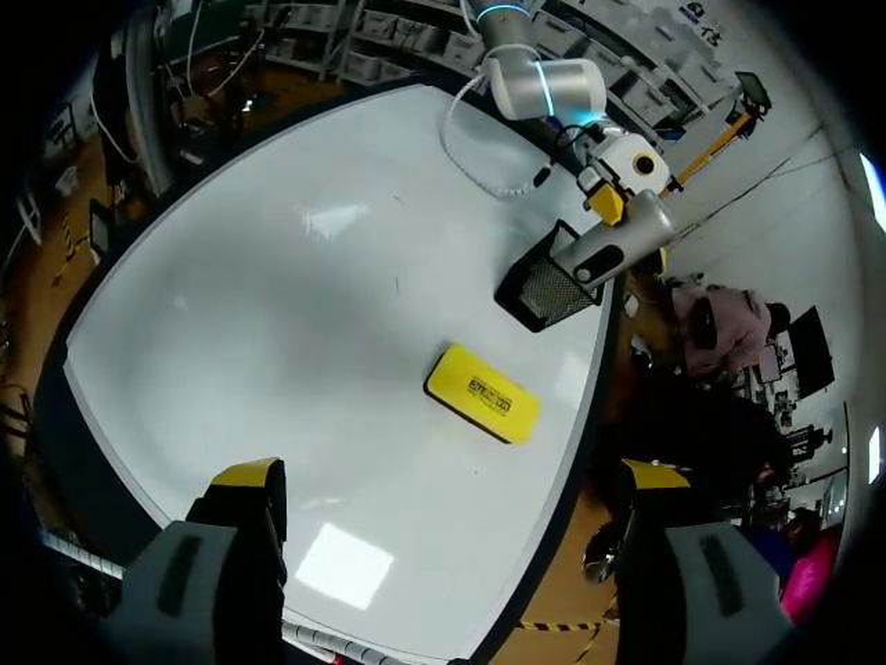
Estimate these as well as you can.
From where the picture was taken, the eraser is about 26 centimeters away.
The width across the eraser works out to 6 centimeters.
